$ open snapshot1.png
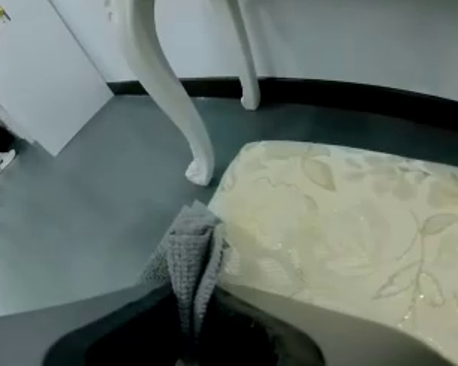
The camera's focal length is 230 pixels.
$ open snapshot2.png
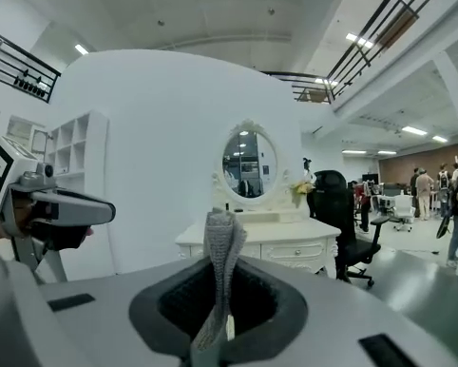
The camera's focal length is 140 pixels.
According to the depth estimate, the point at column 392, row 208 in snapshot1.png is 11.1 cm from the camera.
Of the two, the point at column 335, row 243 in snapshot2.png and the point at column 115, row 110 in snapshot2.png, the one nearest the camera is the point at column 335, row 243 in snapshot2.png.
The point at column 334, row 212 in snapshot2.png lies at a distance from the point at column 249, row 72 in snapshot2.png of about 149.7 cm.
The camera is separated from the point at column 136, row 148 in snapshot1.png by 95.2 cm.
